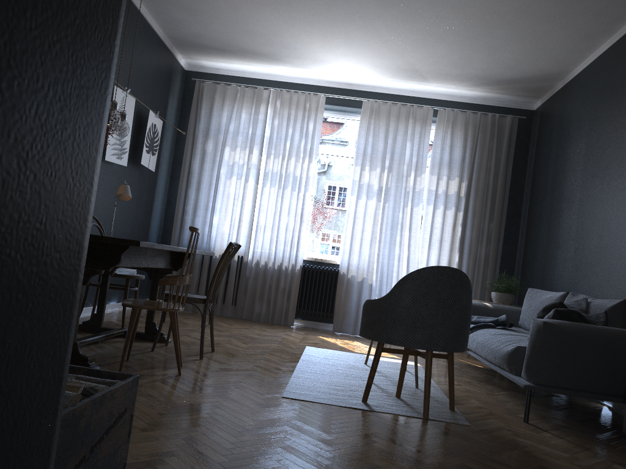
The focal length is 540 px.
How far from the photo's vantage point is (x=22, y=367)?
84cm

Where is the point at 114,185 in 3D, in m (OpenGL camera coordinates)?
(-1.90, 0.55, -5.19)

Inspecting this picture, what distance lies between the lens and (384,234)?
6.30m

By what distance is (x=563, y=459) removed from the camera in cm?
245

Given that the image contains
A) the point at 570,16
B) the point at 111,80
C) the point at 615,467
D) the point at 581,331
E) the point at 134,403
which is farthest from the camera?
the point at 570,16

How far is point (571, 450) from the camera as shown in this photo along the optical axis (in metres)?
2.61

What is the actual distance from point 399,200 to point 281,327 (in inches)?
78.5

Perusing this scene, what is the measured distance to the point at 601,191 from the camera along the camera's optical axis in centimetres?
448

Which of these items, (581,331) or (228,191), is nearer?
(581,331)

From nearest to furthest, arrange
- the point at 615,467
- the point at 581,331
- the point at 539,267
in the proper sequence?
the point at 615,467
the point at 581,331
the point at 539,267

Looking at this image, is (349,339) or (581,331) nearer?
(581,331)

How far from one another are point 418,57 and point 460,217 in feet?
6.14

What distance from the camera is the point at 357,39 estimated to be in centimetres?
535

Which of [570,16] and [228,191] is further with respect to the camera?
[228,191]

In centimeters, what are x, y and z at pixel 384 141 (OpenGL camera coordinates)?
(84, 120, -640)

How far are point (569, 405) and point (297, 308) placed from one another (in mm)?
3277

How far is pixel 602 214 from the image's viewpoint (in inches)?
173

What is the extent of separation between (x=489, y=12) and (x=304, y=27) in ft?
5.66

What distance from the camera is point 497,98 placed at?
641cm

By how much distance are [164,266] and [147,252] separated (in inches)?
15.4

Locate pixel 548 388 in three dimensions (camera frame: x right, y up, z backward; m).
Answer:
(1.31, -0.81, -3.03)

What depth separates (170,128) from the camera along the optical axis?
257 inches

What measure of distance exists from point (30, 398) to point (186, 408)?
166 cm
